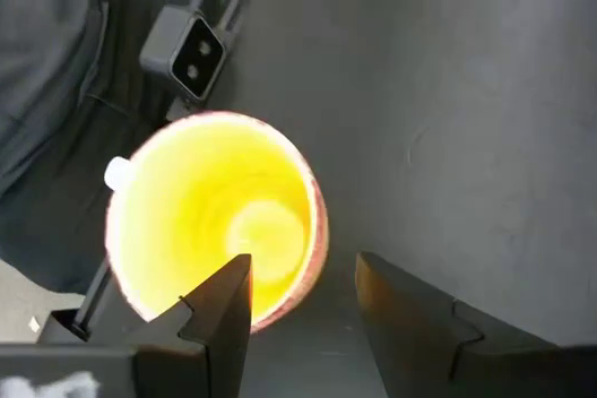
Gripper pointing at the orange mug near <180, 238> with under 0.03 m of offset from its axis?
no
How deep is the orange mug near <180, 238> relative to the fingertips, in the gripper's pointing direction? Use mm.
54 mm
